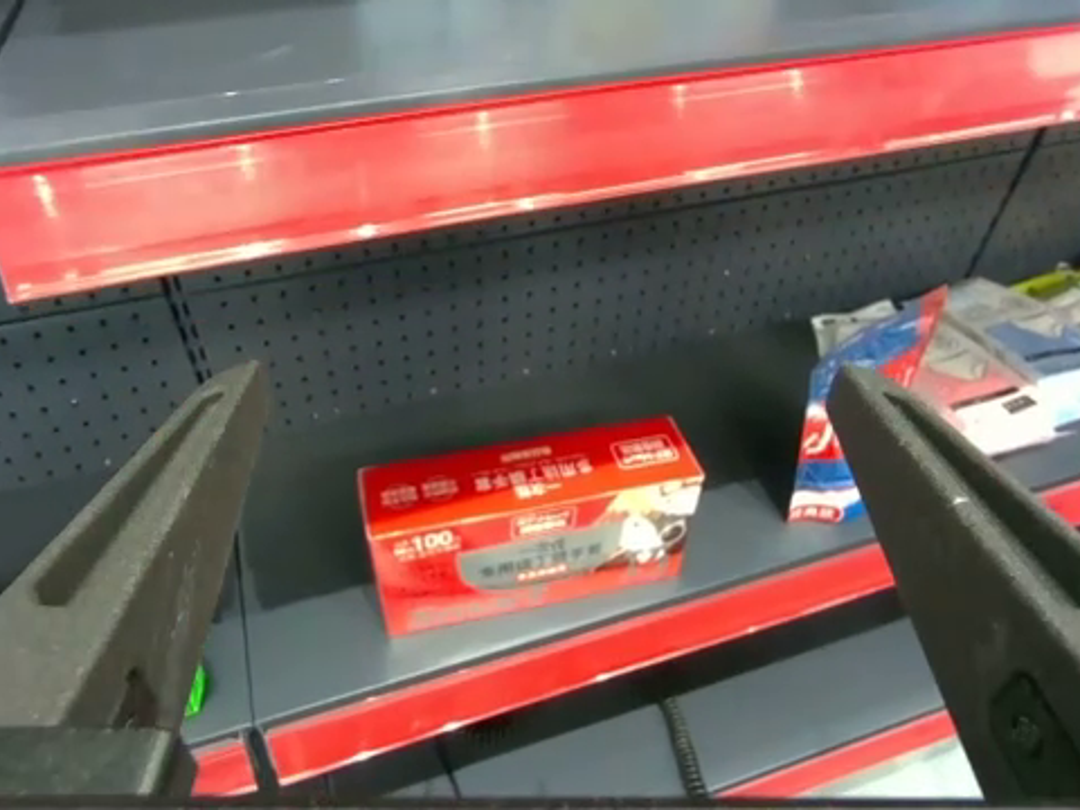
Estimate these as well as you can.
Locate the glossy red shelf-edge strip in 3D relative to the camera. Output x, y, z in centimeters, where the axes are x right, y down, z forward. (-12.2, -6.5, 23.7)
